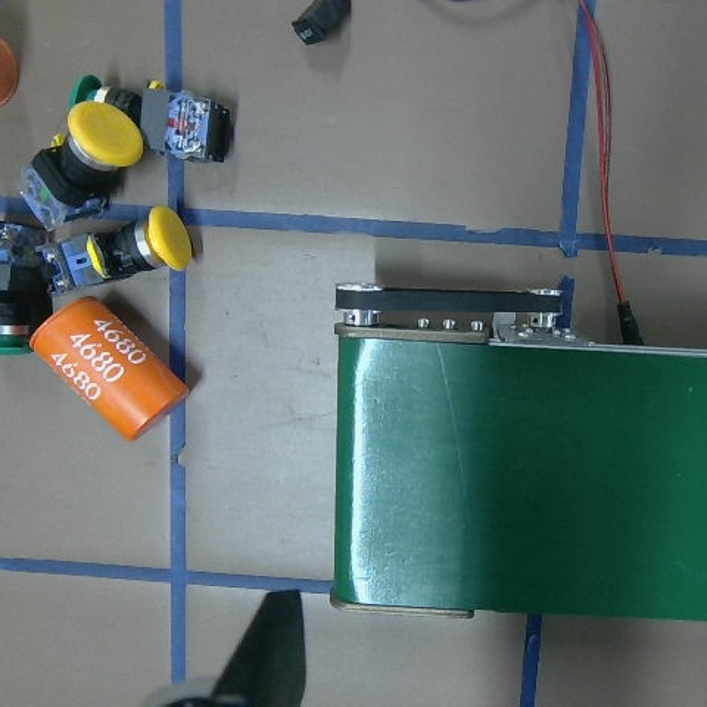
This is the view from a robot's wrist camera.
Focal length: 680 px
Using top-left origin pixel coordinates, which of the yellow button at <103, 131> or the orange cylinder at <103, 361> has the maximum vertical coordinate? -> the orange cylinder
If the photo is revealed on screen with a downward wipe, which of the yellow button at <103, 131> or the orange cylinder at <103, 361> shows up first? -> the yellow button
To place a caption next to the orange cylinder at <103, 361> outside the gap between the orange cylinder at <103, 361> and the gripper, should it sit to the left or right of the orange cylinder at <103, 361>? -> left
